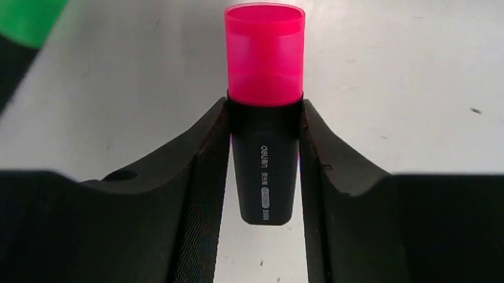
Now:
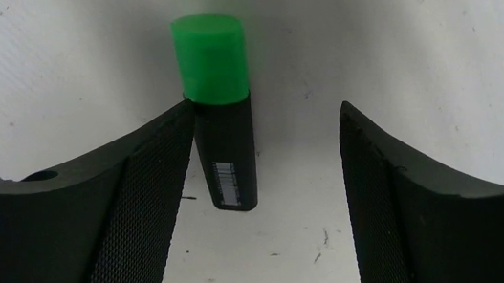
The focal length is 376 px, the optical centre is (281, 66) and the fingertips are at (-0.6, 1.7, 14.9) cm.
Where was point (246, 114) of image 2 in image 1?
[26, 60]
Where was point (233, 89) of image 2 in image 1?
[31, 36]
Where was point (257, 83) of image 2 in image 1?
[48, 47]
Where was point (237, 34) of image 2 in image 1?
[62, 2]
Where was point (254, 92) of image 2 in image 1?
[44, 50]
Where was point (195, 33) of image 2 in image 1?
out of view
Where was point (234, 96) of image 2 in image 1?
[28, 41]
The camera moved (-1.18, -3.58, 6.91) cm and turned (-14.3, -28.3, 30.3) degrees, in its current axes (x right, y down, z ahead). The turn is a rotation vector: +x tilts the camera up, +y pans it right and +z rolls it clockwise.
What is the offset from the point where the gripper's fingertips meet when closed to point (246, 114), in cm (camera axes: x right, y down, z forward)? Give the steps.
In image 1: (26, 60)
Lens distortion: small
Corrected for the turn = (26, 60) rotated by (14.3, 28.3, -30.3) degrees = (239, 41)
Parallax in y = 41 - 114 = -73 px
Pixels from centre = 41 - 66 = -25 px
Depth = (focal length * move down - pixels from centre * move ahead) / parallax = (376 * (-3.58) - (-25) * 6.91) / (-73) = (-1346.08 - (-172.75)) / (-73) = -1173.33 / (-73) = 16.1 cm
Right of the camera = (x - centre x) * depth / focal length = (246 - 281) * 16.1 / 376 = -1.5 cm
Down from the camera = (y - centre y) * depth / focal length = (114 - 66) * 16.1 / 376 = 2.1 cm
From the fingertips = (right, down, depth) - fingertips = (-1.5, 2.1, 16.1) - (-0.6, 1.7, 14.9) = (-0.9, 0.4, 1.2) cm
If I closed now, would that point be between the fingertips? maybe
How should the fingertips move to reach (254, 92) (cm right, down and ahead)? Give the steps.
In image 1: (44, 50)
Lens distortion: small
Corrected for the turn = (44, 50) rotated by (14.3, 28.3, -30.3) degrees = (245, 27)
Parallax in y = 27 - 92 = -65 px
Pixels from centre = 27 - 66 = -39 px
Depth = (focal length * move down - pixels from centre * move ahead) / parallax = (376 * (-3.58) - (-39) * 6.91) / (-65) = (-1346.08 - (-269.49)) / (-65) = -1076.59 / (-65) = 16.6 cm
Right of the camera = (x - centre x) * depth / focal length = (254 - 281) * 16.6 / 376 = -1.2 cm
Down from the camera = (y - centre y) * depth / focal length = (92 - 66) * 16.6 / 376 = 1.1 cm
From the fingertips = (right, down, depth) - fingertips = (-1.2, 1.1, 16.6) - (-0.6, 1.7, 14.9) = (-0.6, -0.6, 1.7) cm
If I closed now, would that point be between the fingertips? maybe
